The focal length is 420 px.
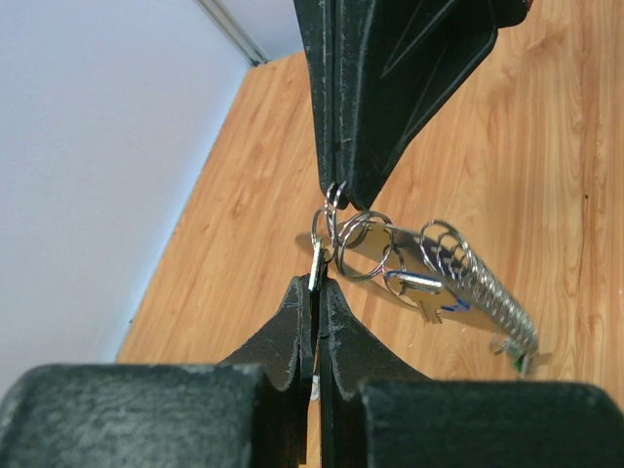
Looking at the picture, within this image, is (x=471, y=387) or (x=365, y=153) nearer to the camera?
(x=471, y=387)

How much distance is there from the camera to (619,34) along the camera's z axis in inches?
17.64

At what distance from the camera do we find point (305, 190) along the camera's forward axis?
61.9 cm

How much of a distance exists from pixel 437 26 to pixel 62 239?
0.67m

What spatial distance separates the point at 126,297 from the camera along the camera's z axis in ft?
2.38

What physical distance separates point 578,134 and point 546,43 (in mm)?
151

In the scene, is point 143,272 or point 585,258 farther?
point 143,272

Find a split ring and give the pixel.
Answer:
(333, 200)

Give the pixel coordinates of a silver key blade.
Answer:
(318, 265)

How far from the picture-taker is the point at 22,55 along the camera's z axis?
614 millimetres

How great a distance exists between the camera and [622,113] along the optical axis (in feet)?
1.32

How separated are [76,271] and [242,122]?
0.40 meters

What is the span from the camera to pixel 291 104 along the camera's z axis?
75.3 cm

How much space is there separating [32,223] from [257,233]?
0.33 m

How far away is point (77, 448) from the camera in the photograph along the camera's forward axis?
0.098ft

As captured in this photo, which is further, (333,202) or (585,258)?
(585,258)

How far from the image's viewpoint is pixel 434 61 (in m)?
0.13

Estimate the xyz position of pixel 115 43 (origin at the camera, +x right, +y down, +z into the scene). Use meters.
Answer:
(-0.334, -0.324, 0.720)

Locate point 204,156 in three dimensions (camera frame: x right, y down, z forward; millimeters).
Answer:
(-217, -156, 854)
